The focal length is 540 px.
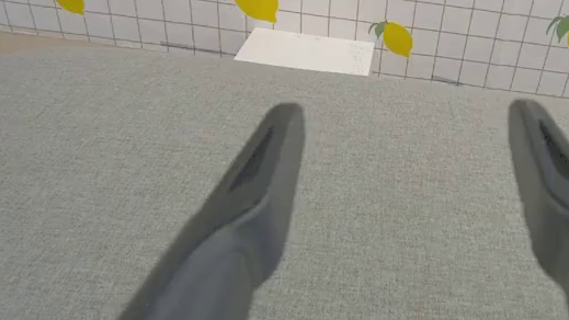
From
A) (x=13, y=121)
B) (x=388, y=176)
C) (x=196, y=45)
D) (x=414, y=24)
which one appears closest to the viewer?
(x=388, y=176)

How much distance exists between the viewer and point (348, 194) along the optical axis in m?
0.311

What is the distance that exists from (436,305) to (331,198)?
0.085 metres

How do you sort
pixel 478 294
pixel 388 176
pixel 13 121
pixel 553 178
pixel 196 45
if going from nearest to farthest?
pixel 553 178
pixel 478 294
pixel 388 176
pixel 13 121
pixel 196 45

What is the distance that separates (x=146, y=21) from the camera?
0.987 m

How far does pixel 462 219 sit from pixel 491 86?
0.699m

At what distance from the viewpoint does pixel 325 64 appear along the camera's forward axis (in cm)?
85.9

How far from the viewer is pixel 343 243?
0.928 feet

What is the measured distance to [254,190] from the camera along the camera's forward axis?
0.299 ft

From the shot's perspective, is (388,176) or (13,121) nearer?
(388,176)

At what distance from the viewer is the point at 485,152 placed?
0.341 metres

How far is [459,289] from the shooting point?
258mm

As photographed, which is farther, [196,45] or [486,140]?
[196,45]

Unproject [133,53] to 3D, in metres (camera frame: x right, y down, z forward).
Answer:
(-0.127, -0.092, 0.477)

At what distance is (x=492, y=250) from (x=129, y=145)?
0.225 metres

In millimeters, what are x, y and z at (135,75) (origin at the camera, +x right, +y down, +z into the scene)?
(-113, -67, 434)

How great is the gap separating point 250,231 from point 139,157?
0.889ft

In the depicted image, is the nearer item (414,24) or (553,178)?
(553,178)

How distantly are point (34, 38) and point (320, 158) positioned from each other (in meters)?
0.891

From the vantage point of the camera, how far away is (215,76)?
0.434m

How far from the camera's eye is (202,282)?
0.078m

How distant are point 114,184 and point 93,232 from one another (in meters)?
0.036

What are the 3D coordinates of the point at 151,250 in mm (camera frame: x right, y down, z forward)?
(-63, 43, 288)
